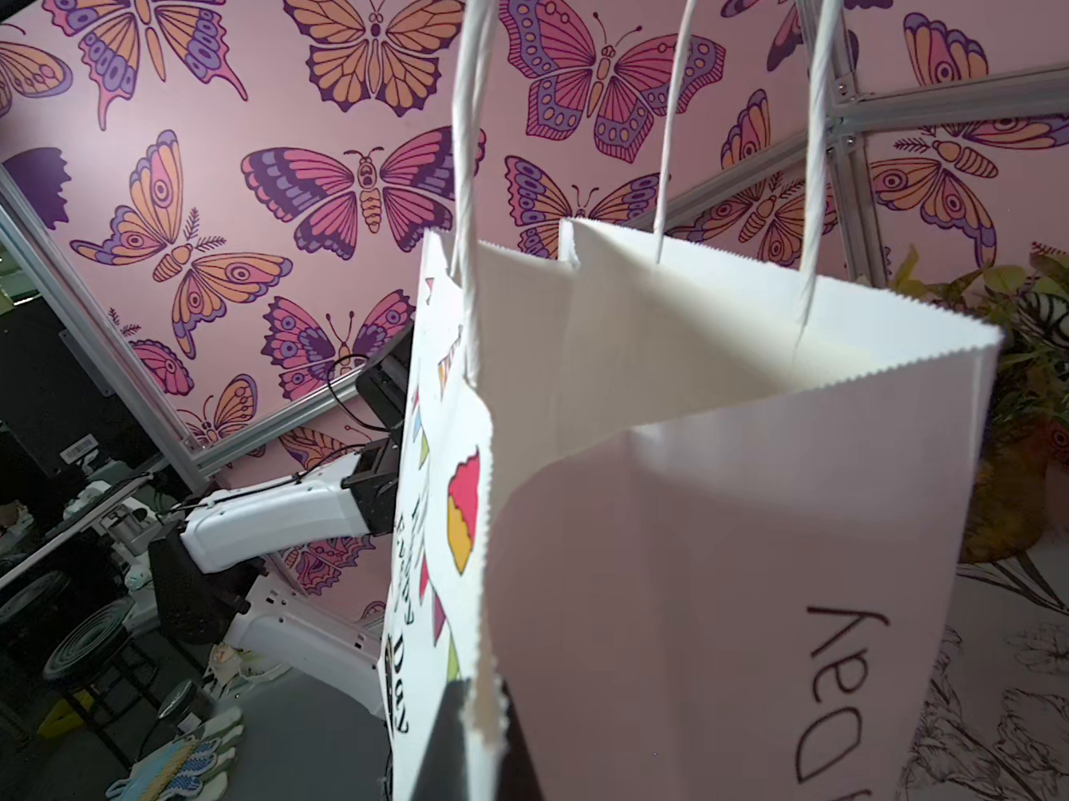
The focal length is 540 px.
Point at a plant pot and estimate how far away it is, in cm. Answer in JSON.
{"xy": [1005, 519], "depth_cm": 54.4}
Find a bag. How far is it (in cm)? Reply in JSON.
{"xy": [686, 479], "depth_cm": 10.4}
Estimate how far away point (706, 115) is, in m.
0.714
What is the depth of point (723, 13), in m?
0.675
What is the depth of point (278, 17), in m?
0.657
